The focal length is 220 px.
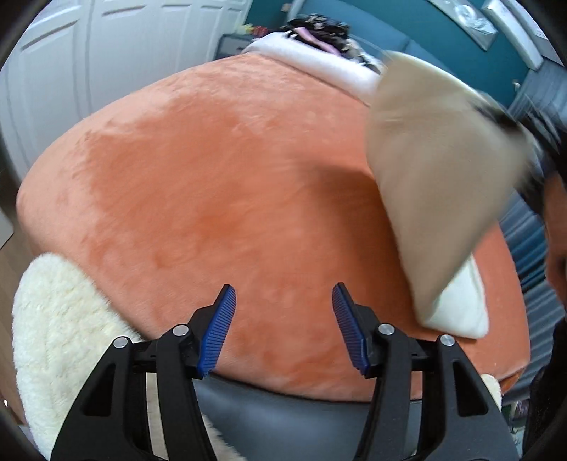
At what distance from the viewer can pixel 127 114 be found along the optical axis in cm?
27.7

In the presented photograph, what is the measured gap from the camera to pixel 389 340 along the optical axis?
0.07 m

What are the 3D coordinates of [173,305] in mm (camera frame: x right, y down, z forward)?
(-96, 64, 167)

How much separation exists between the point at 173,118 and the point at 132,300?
305 mm

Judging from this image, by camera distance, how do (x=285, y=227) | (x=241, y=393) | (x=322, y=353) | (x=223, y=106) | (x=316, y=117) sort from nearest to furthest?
1. (x=241, y=393)
2. (x=322, y=353)
3. (x=285, y=227)
4. (x=223, y=106)
5. (x=316, y=117)

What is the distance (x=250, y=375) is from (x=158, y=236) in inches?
6.15

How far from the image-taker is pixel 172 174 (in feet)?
0.79

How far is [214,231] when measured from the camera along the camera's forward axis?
22.1cm

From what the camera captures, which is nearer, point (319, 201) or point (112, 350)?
point (112, 350)

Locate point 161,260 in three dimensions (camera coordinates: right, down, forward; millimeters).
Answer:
(-115, 26, 183)

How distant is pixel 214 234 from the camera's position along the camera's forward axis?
8.62 inches

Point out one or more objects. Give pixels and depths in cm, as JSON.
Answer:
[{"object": "white sheet", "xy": [319, 67], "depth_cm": 76.8}, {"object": "orange plush blanket", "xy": [220, 184], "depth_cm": 26.0}]

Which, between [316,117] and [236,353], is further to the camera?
[316,117]

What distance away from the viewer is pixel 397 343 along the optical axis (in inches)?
2.47

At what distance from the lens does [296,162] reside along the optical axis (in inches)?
13.64

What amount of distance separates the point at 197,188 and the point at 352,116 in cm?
59.9

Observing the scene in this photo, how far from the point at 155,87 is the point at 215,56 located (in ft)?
5.04

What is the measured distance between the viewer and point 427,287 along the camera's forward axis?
0.21m
